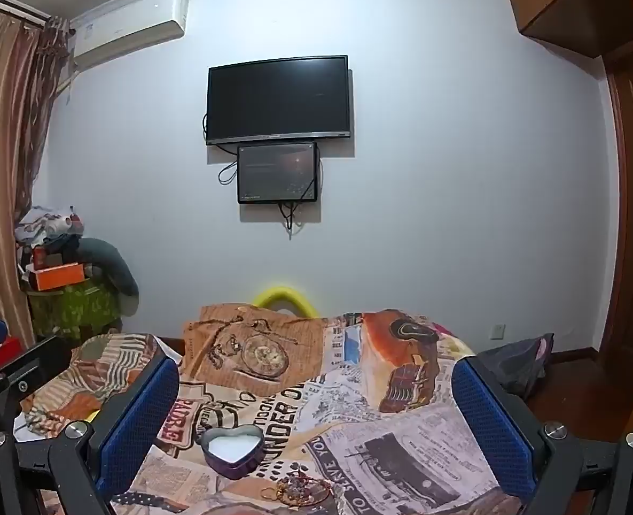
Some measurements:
Can you tell if the spot at (529, 354) is more than 300 centimetres away from the camera?
Answer:
No.
What distance is the spot at (258, 289) from the camera at? [centimetres]
Answer:
173 centimetres.
What distance is the spot at (176, 143) from the camera at? [centimetres]
Answer:
164 centimetres.
Can you estimate how far the spot at (258, 289) is from the spot at (295, 310)? [centimetres]
Answer:
23 centimetres.
What's the distance between the spot at (594, 239) and the spot at (529, 354)? [centimetres]
Answer:
92 centimetres.
